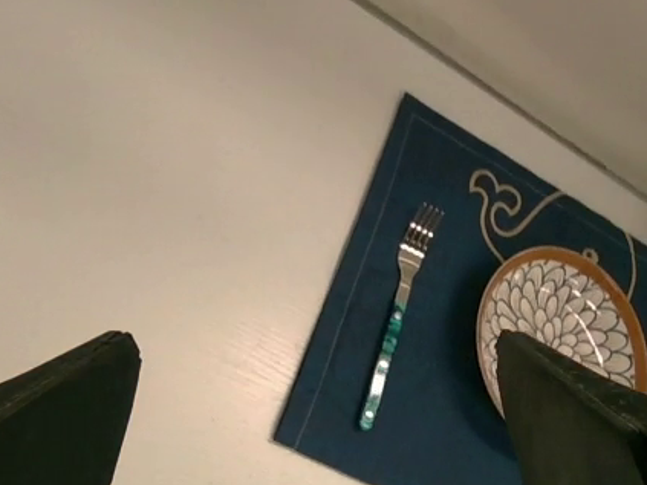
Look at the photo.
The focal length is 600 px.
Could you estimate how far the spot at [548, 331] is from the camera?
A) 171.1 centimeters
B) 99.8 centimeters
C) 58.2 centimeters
C)
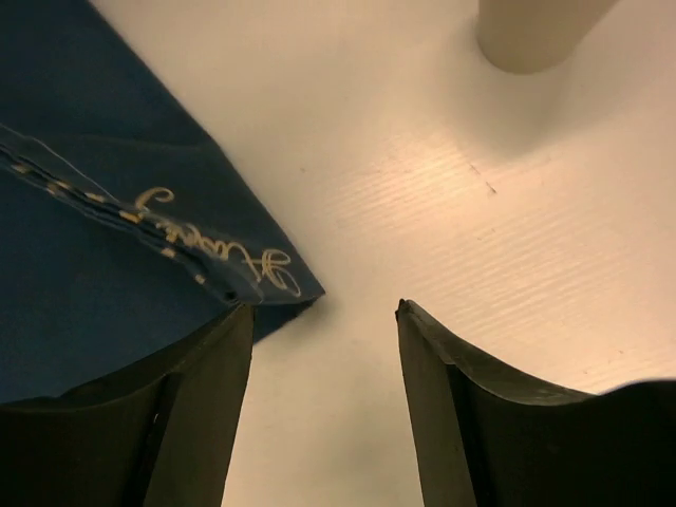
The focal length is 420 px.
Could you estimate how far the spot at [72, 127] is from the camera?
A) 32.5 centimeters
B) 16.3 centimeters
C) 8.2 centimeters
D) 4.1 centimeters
A)
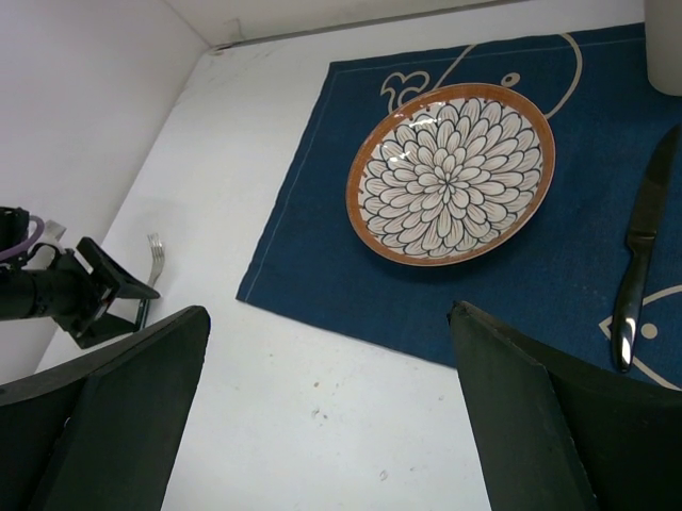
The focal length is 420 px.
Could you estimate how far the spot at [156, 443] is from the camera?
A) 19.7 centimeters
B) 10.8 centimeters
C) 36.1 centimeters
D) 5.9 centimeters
B)
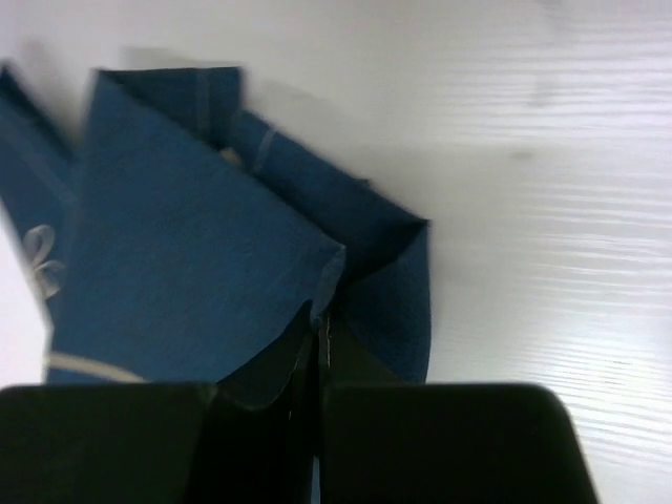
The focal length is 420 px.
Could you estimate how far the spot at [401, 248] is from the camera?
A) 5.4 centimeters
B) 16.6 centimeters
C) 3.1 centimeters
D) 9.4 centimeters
B)
